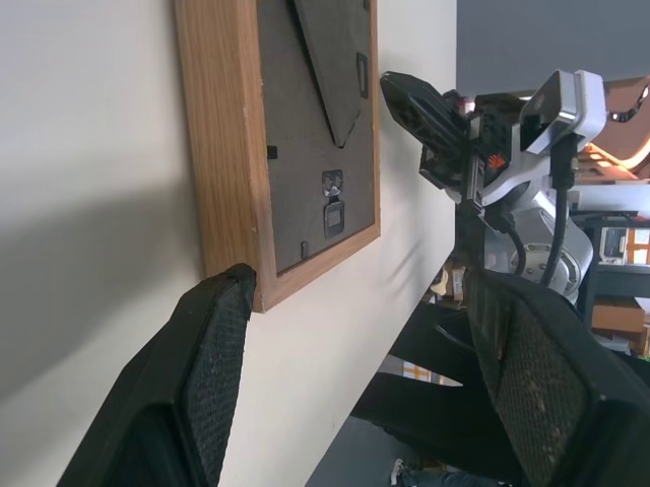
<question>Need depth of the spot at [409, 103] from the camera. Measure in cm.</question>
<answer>25.3 centimeters.</answer>
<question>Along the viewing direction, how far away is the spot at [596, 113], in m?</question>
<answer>0.228 meters.</answer>
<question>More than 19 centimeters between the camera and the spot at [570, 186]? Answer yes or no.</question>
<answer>Yes.</answer>
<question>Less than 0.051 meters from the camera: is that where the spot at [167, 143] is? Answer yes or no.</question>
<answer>No.</answer>
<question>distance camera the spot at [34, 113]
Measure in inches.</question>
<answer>3.4 inches.</answer>
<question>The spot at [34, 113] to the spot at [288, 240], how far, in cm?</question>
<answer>7.6 centimeters.</answer>
